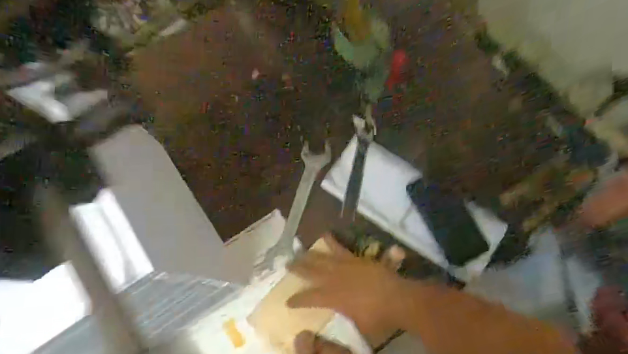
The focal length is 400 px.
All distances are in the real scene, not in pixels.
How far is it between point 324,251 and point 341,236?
0.04 metres

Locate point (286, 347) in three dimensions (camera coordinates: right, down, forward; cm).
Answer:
(-4.2, 26.1, 62.1)

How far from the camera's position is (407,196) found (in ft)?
2.28

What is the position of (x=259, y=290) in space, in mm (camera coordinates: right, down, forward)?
(-89, 187, 663)

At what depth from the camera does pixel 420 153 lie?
67.8 centimetres

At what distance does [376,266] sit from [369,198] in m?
0.12

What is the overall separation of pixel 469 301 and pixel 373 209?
20.9cm

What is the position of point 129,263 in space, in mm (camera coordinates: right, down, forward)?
(-138, 65, 304)

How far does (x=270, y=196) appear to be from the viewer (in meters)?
0.71

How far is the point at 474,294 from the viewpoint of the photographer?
0.63m

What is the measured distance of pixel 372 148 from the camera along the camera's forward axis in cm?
71.4

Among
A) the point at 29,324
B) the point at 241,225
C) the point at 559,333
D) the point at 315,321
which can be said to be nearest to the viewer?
the point at 29,324

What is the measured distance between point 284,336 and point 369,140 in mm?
354

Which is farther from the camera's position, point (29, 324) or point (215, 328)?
point (215, 328)

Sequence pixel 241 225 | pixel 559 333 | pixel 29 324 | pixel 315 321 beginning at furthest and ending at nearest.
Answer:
pixel 241 225 → pixel 315 321 → pixel 559 333 → pixel 29 324

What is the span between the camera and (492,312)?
0.60m

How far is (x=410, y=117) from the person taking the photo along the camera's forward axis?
0.67 metres

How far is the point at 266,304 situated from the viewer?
2.138 feet

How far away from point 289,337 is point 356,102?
404mm

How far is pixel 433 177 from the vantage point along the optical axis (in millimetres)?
673

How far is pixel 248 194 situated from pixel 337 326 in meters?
0.26

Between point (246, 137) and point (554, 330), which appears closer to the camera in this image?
point (554, 330)

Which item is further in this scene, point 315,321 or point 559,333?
point 315,321
